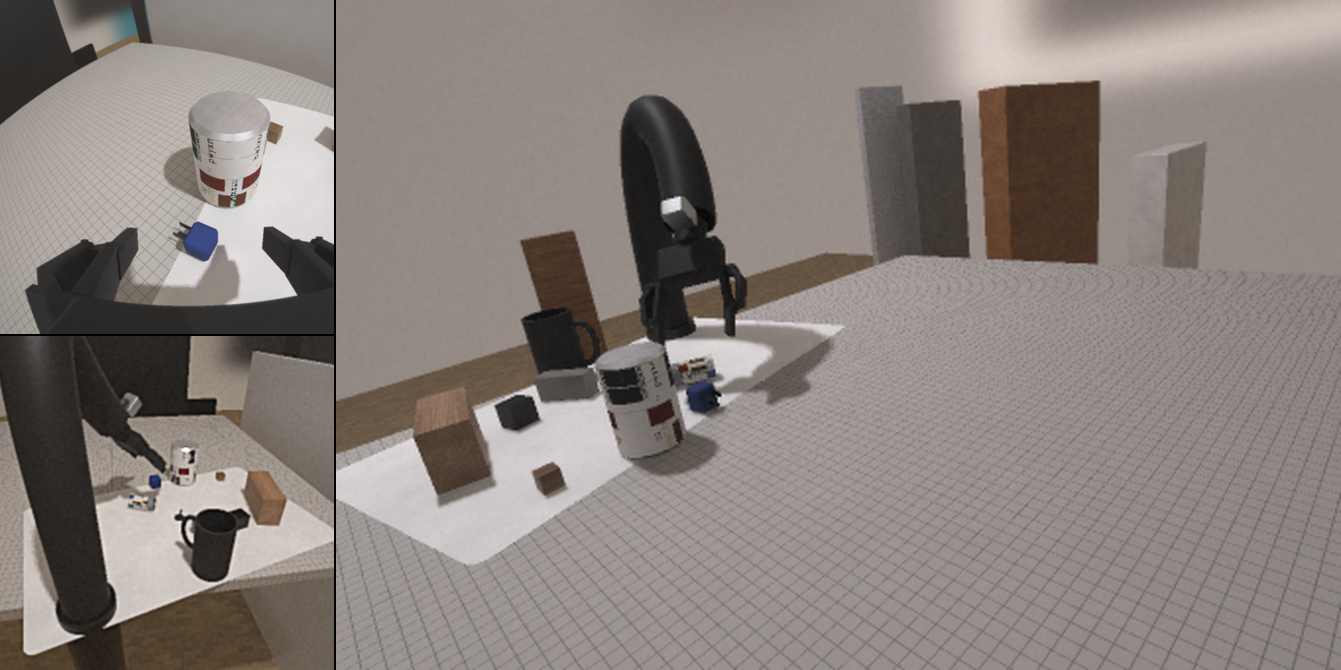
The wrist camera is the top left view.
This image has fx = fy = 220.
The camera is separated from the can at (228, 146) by 6.6 inches.
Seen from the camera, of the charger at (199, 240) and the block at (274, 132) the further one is the block.
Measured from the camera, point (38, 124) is 18.7 inches away.
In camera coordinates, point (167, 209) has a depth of 10.2 inches.
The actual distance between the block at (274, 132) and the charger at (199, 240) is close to 7.4 inches.
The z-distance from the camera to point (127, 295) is 7.8 inches.
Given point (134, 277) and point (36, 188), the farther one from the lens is point (36, 188).
